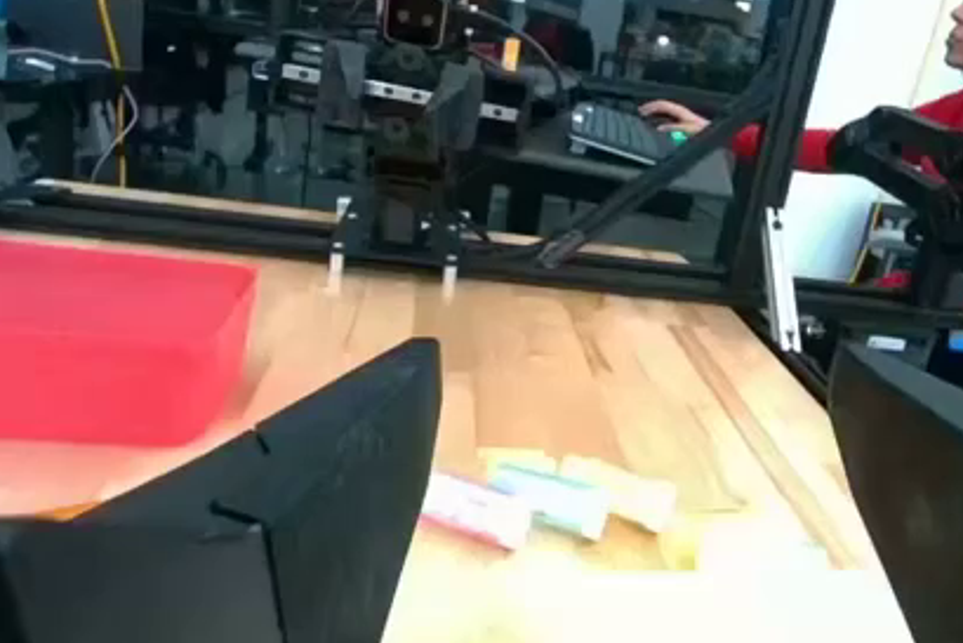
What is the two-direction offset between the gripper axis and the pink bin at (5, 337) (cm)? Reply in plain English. In the gripper's own frame, pointing the fingers straight at the pink bin at (5, 337) calls for a shift of 28.6 centimetres left and 11.2 centimetres down.
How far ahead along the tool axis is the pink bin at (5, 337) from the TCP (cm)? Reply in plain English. Along the tool axis, the pink bin sits beyond the tool tip by 23.4 centimetres.
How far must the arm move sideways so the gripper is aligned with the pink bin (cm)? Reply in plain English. In the left-right direction, the pink bin is displaced from the claw by 28.6 centimetres left.
